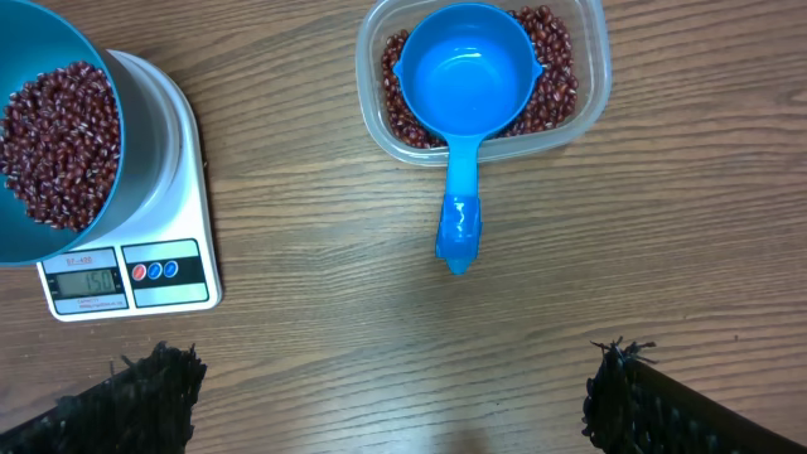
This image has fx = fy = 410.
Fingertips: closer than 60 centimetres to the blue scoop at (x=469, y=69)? yes
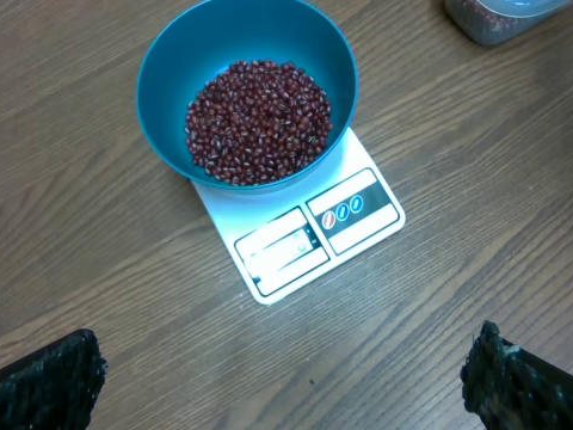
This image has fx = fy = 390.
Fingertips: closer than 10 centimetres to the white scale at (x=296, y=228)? no
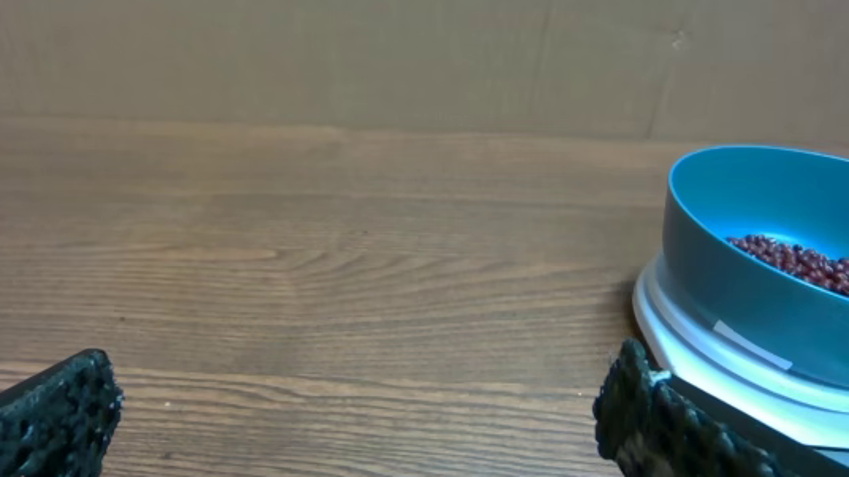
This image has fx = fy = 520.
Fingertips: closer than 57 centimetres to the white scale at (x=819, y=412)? yes
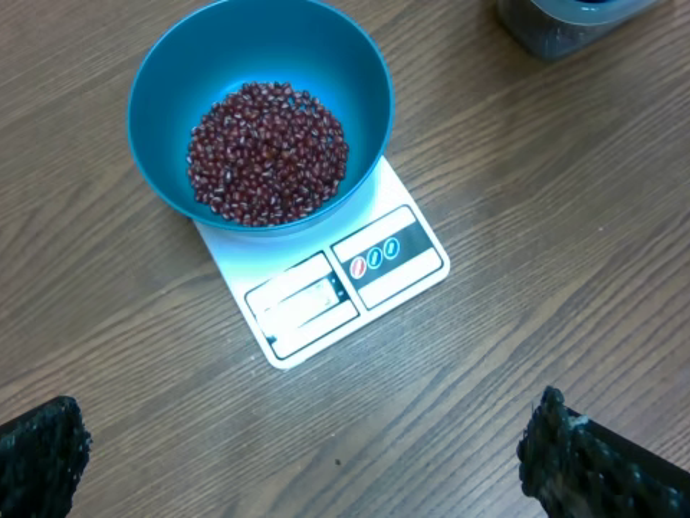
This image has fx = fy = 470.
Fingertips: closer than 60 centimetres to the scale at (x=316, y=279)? yes
